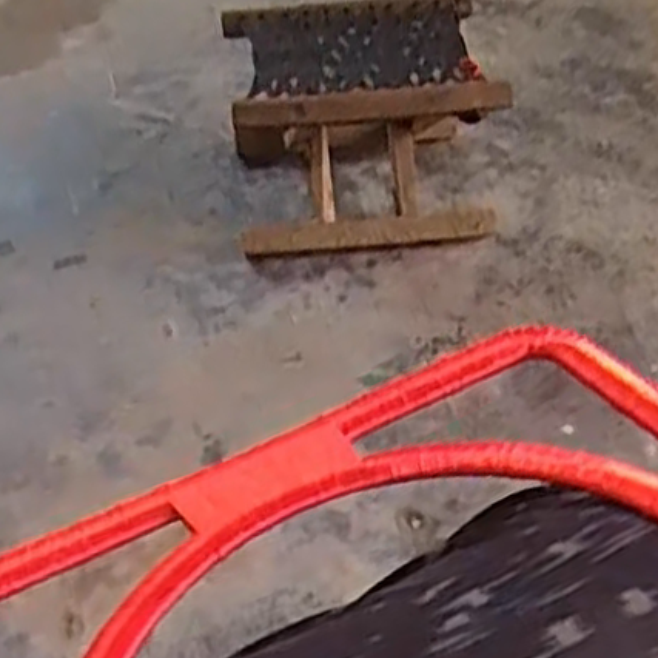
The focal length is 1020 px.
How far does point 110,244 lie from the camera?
113.5 cm

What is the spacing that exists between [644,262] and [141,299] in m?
0.54

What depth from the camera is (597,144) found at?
49.61 inches

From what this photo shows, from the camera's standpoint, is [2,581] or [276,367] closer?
[2,581]

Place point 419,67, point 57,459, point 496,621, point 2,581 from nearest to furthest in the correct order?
point 496,621 < point 2,581 < point 57,459 < point 419,67

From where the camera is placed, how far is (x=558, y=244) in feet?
3.69

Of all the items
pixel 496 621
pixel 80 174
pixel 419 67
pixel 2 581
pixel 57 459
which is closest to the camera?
pixel 496 621

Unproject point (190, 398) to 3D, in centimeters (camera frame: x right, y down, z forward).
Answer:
(-13.2, 6.6, 97.7)

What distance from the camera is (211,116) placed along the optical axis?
131.9cm

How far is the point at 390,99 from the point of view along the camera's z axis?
1.00 metres

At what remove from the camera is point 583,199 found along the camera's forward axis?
1.19 m

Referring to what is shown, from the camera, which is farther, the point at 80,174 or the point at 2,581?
the point at 80,174

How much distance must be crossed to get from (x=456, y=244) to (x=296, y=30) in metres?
0.29

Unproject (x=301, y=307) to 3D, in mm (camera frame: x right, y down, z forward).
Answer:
(-29, -23, 1065)

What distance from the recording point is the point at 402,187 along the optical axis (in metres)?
1.16

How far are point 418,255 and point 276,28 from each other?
0.29 m

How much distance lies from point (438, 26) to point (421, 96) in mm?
110

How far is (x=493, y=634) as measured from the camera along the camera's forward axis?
0.36 metres

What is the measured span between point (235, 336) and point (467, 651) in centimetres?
70.5

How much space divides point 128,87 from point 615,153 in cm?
63.0

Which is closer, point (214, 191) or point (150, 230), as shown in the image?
point (150, 230)

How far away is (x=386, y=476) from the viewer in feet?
1.46

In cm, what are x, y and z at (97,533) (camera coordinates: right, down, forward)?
(-9.9, 8.8, 44.1)
